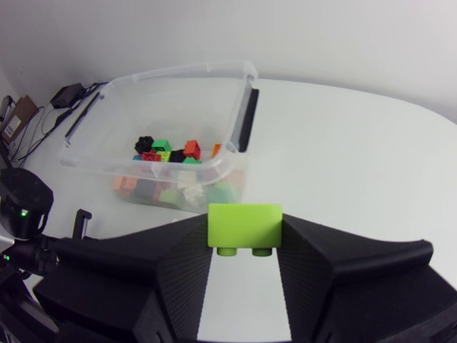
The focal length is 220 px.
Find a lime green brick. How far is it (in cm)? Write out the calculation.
Pixel: (244, 221)
Opposite edges: (243, 247), (244, 203)
Size in the image = sqrt((244 - 243)**2 + (247 - 203)**2) = 44 px
True size ~ 1.9 cm
Depth = focal length * true size / size in the image = 220 * 1.9 / 44 = 9.5 cm
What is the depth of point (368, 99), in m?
0.451
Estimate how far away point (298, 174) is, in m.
0.363
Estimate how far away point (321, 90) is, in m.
0.489
